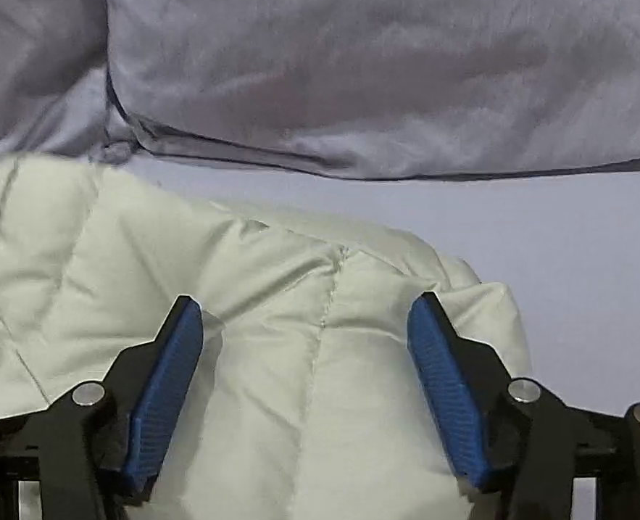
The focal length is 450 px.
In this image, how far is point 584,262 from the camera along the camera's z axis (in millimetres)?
273

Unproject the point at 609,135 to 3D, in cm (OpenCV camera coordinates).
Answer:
(24.5, -9.4, 30.9)

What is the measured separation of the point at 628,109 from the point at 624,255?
130 millimetres

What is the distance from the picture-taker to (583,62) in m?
0.271

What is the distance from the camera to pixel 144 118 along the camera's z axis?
13.13 inches

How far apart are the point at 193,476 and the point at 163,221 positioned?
7.2cm

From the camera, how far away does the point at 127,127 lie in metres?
0.348

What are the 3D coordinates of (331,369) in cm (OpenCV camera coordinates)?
(0.3, 2.6, 10.5)

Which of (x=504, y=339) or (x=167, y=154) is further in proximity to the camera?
(x=167, y=154)

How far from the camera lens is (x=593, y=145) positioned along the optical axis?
1.029 ft

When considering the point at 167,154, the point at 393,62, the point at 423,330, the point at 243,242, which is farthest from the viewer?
the point at 167,154

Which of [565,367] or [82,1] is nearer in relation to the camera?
[565,367]

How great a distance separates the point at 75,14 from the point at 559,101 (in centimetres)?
40.0

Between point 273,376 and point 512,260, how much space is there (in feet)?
0.730

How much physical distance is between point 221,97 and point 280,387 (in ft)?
0.815

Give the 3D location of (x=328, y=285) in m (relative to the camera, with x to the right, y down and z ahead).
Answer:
(0.002, 0.007, 0.119)

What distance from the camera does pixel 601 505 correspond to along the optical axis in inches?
2.33

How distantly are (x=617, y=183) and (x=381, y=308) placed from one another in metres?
0.323

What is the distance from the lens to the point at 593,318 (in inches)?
9.66

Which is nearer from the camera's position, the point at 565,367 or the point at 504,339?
the point at 504,339

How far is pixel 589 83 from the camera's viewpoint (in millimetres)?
284

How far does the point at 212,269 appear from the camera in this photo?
12.2 cm

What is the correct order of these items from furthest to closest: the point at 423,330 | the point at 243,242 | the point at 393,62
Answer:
the point at 393,62
the point at 243,242
the point at 423,330
